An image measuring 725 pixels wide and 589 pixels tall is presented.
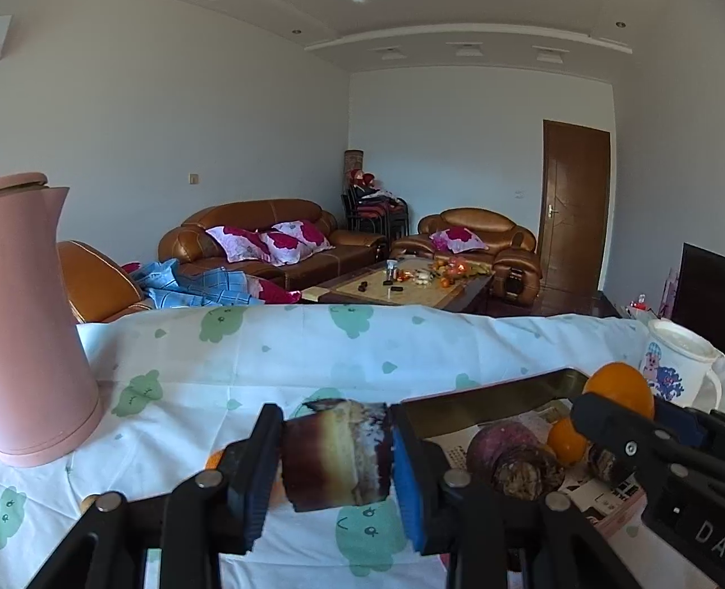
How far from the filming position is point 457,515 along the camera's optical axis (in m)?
0.066

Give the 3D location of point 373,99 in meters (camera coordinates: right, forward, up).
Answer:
(0.203, 4.228, 2.715)

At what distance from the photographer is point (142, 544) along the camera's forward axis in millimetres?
53

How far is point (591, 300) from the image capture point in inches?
142.28

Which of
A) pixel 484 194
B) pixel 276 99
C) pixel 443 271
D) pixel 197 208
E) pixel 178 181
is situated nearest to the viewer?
pixel 443 271

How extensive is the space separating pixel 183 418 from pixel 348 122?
16.105ft

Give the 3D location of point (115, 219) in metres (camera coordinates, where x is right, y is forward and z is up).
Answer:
(-1.740, 1.954, 0.587)

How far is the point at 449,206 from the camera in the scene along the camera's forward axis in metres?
4.177

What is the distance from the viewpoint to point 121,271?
1.016 m

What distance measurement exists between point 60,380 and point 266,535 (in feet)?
0.683

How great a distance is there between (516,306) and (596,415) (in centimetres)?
321.7

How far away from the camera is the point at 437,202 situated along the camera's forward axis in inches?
166.40

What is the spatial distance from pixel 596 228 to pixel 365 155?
3191 mm

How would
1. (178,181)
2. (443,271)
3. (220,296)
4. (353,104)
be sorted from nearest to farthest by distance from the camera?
(220,296), (443,271), (178,181), (353,104)

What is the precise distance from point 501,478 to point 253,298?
1314 mm

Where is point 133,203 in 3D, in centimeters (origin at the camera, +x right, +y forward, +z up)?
(-166.1, 206.4, 71.6)

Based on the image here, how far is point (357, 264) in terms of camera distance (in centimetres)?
312.4

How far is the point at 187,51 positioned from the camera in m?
2.111

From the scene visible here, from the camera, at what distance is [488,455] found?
0.614 ft

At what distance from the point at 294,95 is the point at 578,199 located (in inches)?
140.10

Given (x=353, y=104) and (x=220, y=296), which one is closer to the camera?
(x=220, y=296)

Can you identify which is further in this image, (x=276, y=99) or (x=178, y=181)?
(x=276, y=99)

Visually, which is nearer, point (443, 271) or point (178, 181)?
point (443, 271)
